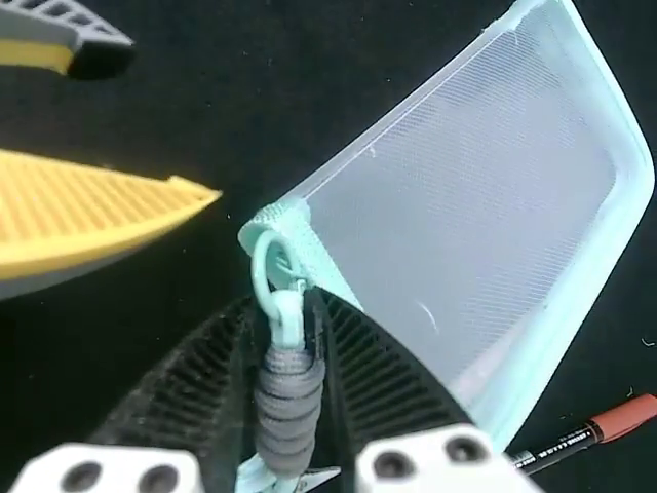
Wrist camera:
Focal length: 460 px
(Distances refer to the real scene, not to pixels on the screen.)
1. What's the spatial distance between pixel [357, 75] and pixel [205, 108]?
0.075 m
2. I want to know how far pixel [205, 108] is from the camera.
0.211 m
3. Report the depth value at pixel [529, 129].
0.228 m
